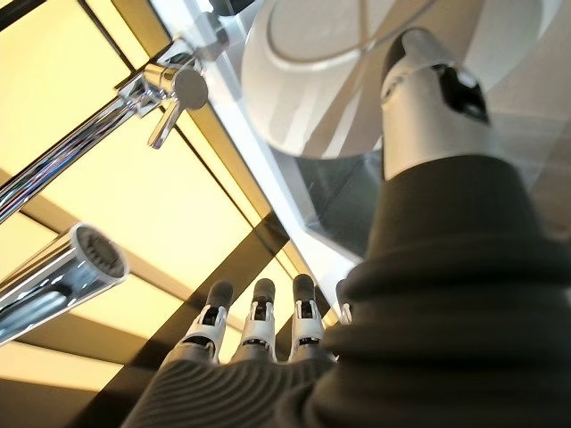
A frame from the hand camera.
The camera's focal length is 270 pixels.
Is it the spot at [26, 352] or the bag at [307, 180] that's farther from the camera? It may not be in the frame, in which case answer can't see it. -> can't see it
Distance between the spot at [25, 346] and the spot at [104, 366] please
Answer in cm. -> 15.7
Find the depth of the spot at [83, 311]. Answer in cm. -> 45.2
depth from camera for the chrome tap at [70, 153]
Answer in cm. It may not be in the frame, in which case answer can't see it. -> 33.5
